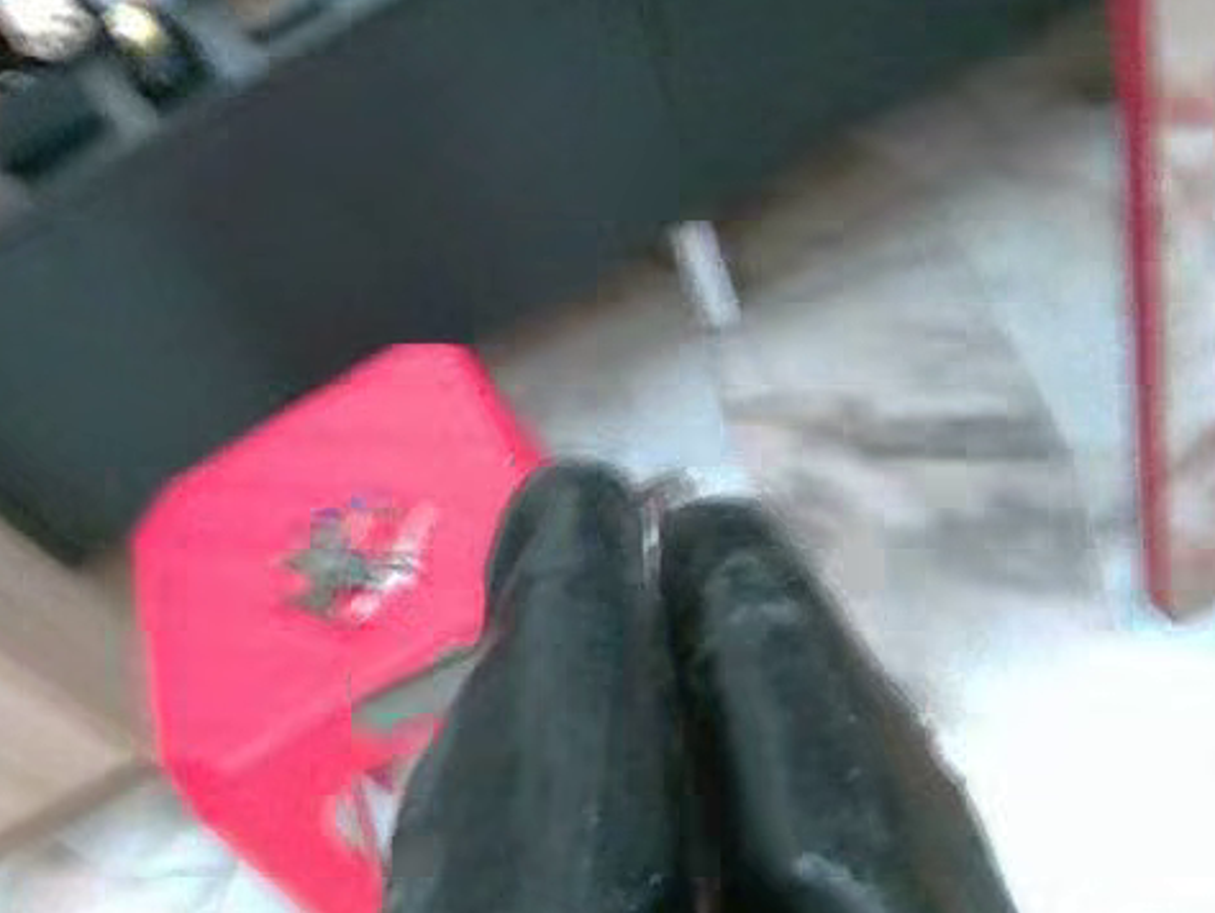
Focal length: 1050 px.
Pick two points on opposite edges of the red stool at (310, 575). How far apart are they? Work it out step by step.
True span ≈ 35.2 cm
Edges: (221, 833), (388, 351)
Apparent span = √((388 − 221)² + (833 − 351)²) = 510 px
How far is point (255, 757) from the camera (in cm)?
57.3
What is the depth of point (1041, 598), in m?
0.96
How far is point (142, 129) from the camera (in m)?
0.89
